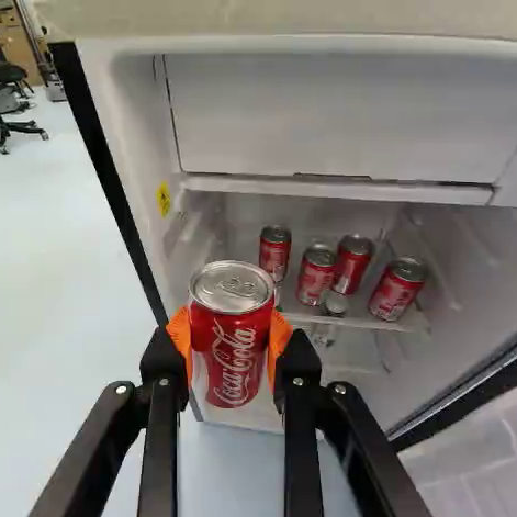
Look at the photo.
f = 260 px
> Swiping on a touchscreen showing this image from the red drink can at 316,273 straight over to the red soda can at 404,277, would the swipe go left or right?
right
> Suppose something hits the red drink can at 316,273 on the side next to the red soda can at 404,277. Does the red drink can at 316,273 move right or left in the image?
left
